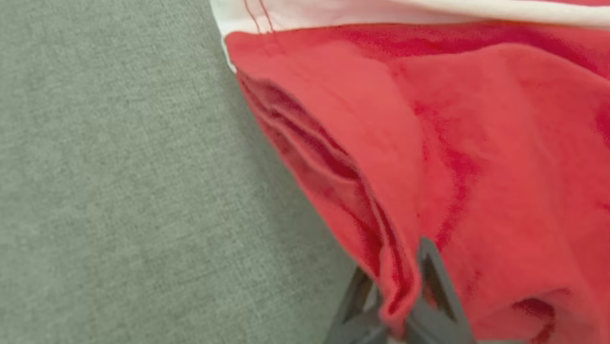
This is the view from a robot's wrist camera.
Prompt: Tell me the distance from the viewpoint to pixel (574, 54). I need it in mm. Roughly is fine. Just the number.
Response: 175

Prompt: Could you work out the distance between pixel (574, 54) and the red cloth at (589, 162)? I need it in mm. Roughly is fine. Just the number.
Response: 52

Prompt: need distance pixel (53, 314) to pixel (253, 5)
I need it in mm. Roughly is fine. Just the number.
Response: 119

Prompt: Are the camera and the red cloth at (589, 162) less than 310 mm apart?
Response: Yes.

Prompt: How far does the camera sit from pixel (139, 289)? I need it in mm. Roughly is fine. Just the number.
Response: 141

